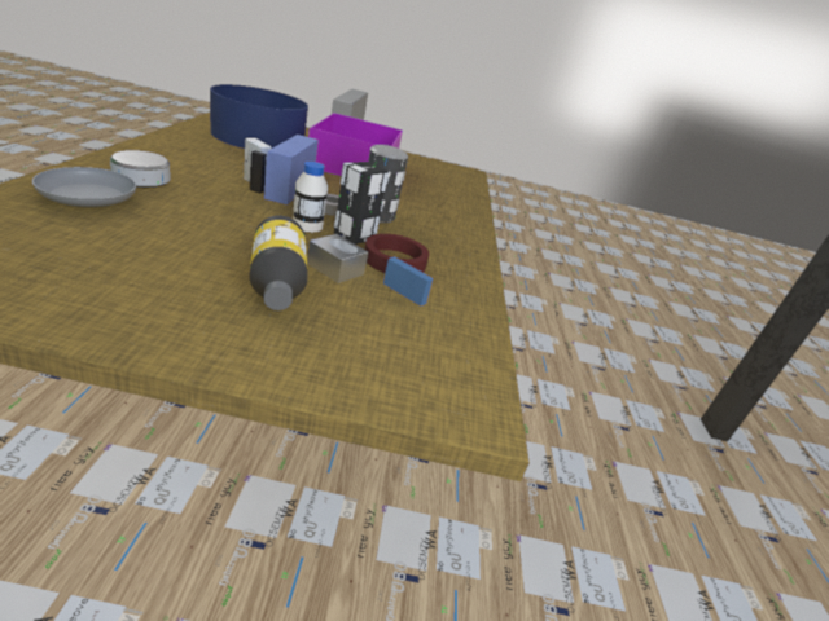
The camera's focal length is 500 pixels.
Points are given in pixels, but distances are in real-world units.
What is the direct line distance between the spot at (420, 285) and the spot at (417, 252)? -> Roughly 0.137 metres.
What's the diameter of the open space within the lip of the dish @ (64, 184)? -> Roughly 0.122 metres.
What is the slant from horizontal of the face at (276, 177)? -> Roughly 90°.
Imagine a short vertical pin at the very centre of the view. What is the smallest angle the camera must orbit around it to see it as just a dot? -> Roughly 60°.
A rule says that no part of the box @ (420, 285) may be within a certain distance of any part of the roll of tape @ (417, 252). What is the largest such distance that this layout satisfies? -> Roughly 0.022 metres.
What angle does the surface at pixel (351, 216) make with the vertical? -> Roughly 1°.
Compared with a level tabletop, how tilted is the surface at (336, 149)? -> Roughly 90°.
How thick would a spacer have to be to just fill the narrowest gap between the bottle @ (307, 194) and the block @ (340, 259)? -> Roughly 0.083 metres.
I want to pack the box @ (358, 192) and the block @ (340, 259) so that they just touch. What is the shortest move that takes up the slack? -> Roughly 0.058 metres.
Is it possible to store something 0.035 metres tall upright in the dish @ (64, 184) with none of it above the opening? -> No.
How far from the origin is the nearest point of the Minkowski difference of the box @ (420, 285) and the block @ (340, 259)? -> Roughly 0.034 metres.
